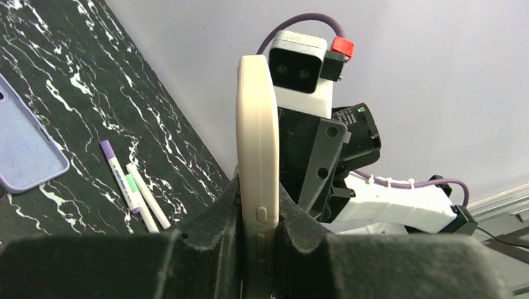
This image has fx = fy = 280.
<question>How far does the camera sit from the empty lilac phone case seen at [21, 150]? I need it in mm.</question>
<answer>315</answer>
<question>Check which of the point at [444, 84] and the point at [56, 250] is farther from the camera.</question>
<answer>point at [444, 84]</answer>
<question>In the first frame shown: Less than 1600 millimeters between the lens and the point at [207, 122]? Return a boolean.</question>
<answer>True</answer>
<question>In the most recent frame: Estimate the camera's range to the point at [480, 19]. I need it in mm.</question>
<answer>566</answer>
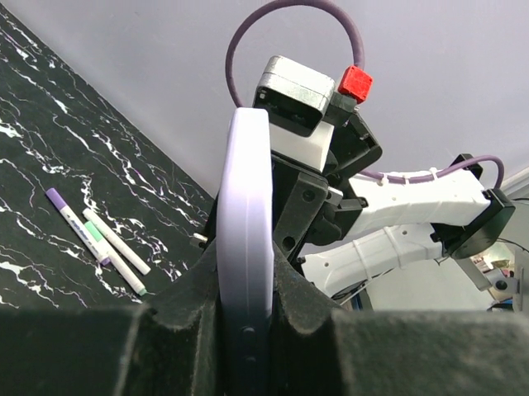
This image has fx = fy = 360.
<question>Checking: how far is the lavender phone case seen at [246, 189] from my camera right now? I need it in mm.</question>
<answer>84</answer>
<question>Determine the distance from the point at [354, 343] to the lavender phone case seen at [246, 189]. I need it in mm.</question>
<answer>55</answer>
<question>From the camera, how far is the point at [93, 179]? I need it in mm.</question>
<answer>531</answer>
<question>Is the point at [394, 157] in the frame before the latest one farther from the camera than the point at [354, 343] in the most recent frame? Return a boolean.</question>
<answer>True</answer>
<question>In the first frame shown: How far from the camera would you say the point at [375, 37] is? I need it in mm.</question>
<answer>610</answer>
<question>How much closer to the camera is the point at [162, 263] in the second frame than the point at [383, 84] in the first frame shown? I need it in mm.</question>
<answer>100</answer>
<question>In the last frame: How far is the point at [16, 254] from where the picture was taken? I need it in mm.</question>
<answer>379</answer>
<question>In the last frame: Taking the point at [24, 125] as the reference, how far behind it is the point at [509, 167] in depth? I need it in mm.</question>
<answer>242</answer>
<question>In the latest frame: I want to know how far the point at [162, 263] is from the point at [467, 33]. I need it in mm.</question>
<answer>629</answer>
